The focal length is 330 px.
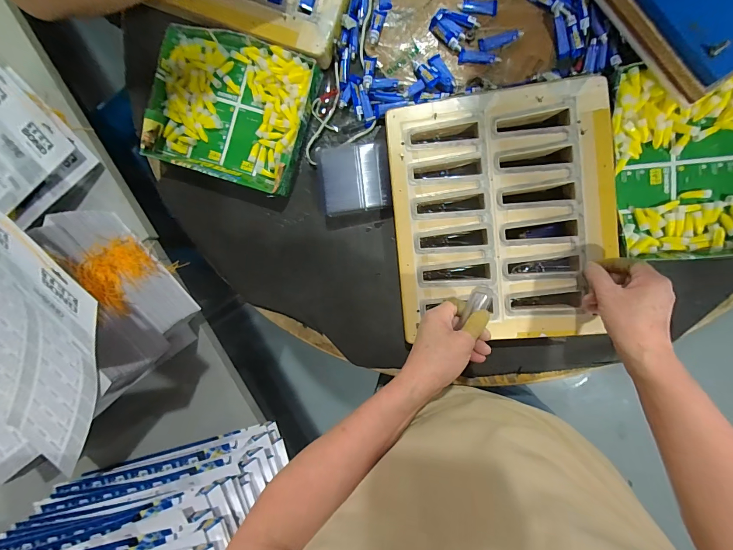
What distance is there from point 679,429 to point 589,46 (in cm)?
47.5

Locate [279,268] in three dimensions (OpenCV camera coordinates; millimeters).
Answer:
(-146, -11, 545)

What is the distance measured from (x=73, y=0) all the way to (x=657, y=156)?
826mm

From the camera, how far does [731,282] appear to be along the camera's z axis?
0.45 meters

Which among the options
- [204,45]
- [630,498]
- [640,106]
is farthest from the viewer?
[204,45]

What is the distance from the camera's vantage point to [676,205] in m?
0.45

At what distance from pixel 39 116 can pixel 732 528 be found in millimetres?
972

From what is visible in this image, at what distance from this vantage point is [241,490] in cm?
45.3

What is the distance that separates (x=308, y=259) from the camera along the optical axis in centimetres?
54.0

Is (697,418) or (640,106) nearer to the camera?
(697,418)

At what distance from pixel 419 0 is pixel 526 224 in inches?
14.40

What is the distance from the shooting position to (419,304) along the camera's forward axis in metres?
0.48

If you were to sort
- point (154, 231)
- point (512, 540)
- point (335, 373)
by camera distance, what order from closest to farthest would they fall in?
point (512, 540), point (154, 231), point (335, 373)

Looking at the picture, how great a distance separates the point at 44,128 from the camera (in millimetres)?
518

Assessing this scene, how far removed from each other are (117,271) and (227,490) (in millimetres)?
351

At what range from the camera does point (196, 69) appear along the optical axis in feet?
1.70

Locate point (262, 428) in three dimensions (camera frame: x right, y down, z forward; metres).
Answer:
(-0.180, 0.264, 0.563)

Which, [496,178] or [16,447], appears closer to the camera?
[496,178]

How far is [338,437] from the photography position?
0.34 m

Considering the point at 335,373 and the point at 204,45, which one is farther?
the point at 335,373

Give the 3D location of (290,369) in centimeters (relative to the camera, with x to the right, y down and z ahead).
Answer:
(-31.8, 39.2, 135.7)

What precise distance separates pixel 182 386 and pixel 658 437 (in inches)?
26.73

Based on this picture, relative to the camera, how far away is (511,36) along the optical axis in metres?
0.46
